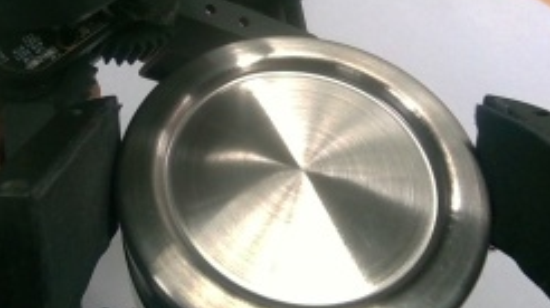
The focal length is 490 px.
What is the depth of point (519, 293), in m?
0.26
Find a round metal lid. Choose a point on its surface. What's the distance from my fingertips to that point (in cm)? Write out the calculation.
Where the fingertips would meet: at (292, 135), depth ≈ 11.2 cm
Round metal lid: at (302, 193), depth ≈ 7.9 cm
Forward = object depth − fingertip depth = 7.9 − 11.2 = -3.3 cm
Right of the fingertips ≈ -0.1 cm
Down from the fingertips ≈ 0.7 cm
Distance = √(forward² + right² + down²) = √((-3.3)² + (-0.1)² + 0.7²) = 3.4 cm
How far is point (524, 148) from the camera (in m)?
0.08
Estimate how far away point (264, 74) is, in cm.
9.2
